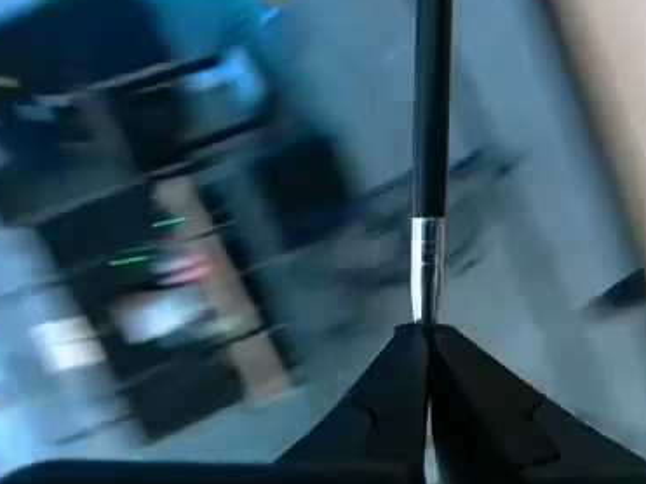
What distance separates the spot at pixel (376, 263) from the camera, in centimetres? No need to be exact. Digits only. 208
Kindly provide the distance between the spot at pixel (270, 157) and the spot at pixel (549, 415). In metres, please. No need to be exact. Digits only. 2.80
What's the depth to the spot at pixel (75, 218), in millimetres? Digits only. 3257
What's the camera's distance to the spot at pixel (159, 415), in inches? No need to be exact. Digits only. 129
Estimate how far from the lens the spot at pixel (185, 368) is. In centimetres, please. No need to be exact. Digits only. 328
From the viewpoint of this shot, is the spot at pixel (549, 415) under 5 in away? Yes
